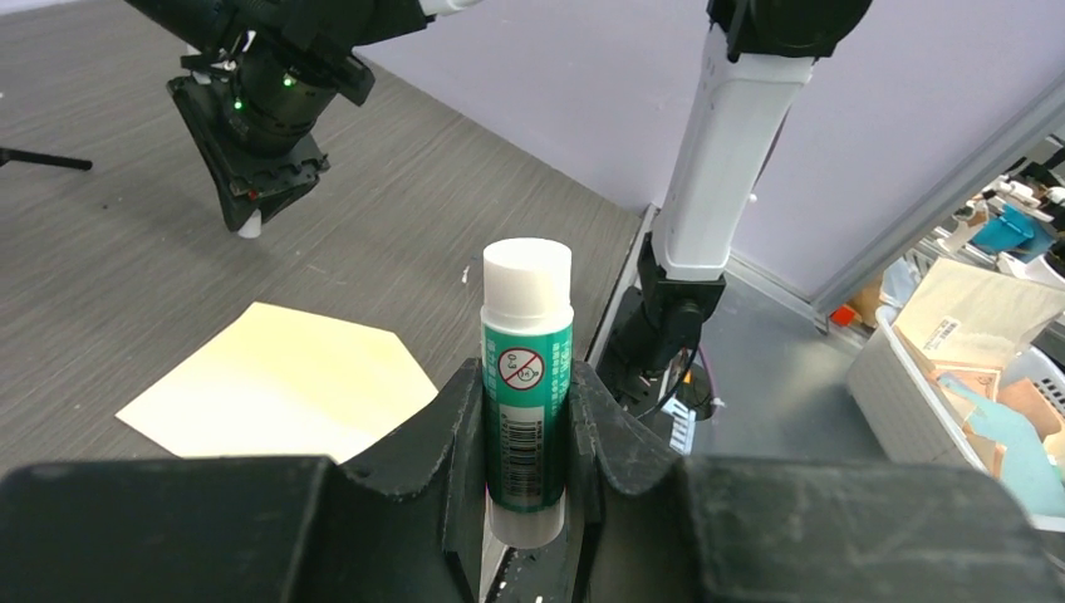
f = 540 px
In camera coordinates, the glue stick has a depth of 105 mm.
For the glue stick, the width is 17 mm.
